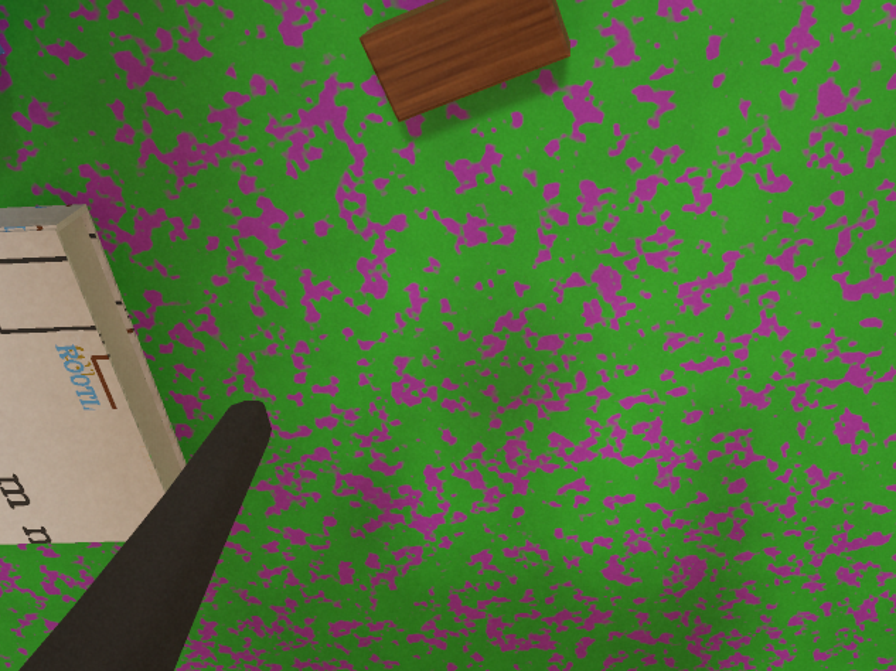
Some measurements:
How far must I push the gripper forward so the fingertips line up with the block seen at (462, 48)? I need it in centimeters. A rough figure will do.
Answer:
around 11 cm
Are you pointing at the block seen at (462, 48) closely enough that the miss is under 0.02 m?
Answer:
no
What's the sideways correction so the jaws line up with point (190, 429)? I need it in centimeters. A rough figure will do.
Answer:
left: 14 cm
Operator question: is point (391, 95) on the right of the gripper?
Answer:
no
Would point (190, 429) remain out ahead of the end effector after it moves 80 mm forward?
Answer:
yes
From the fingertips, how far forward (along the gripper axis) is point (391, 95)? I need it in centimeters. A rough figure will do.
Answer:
around 11 cm
